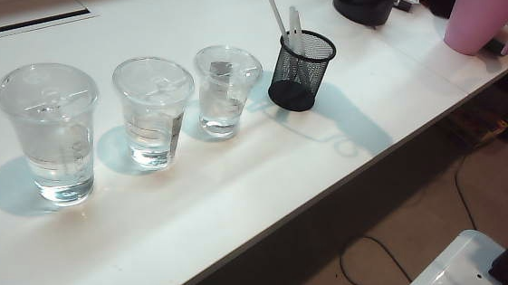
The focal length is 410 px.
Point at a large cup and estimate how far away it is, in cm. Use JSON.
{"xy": [51, 132], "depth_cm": 40.5}
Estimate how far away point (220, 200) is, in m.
0.56
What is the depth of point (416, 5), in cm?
109.0
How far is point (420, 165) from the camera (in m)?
1.77
